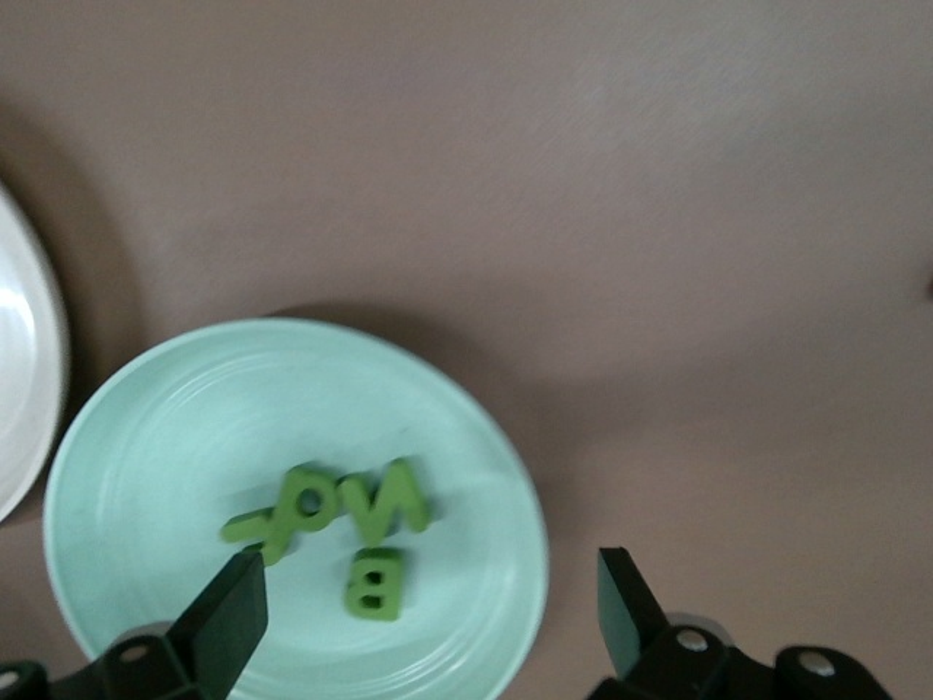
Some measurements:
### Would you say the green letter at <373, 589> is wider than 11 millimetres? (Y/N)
Y

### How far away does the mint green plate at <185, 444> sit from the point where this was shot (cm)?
23.2 centimetres

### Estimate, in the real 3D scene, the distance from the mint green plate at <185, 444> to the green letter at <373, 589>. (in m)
0.099 metres

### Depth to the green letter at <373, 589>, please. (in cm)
23.7 centimetres

